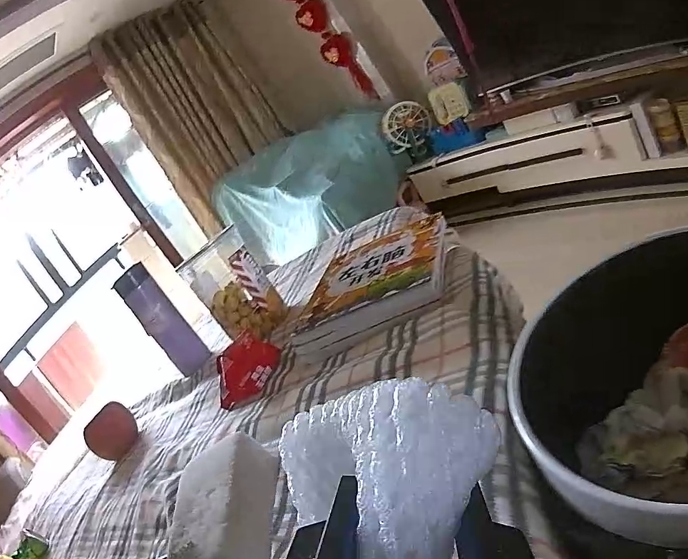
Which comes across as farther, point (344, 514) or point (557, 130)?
point (557, 130)

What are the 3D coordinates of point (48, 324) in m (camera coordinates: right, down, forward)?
(-2.586, 0.226, 3.202)

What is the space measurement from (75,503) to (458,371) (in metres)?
0.621

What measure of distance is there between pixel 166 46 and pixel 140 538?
2949mm

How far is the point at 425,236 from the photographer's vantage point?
46.6 cm

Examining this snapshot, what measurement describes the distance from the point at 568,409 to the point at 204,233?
2.592 meters

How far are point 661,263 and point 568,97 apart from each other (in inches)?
57.97

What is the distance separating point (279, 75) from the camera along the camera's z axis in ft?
9.065

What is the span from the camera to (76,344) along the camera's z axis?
328.9 centimetres

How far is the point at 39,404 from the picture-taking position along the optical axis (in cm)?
292.8

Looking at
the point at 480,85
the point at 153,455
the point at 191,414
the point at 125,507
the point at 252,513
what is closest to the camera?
the point at 252,513

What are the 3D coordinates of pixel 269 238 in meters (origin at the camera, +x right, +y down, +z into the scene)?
(-0.412, -0.234, 2.407)

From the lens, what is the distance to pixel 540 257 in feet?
4.525

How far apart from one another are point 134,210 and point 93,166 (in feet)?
2.941

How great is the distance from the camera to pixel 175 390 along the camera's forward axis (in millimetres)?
652

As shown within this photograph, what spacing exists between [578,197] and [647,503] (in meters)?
1.699

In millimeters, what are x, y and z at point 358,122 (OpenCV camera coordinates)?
(56, -825, 2195)

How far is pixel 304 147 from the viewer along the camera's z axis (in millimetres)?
2338

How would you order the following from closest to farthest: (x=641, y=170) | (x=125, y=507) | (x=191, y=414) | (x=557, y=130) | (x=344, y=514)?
(x=344, y=514) < (x=125, y=507) < (x=191, y=414) < (x=641, y=170) < (x=557, y=130)

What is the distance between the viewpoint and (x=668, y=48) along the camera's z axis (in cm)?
108.1

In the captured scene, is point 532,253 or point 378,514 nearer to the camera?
point 378,514

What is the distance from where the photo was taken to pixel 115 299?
11.715 ft
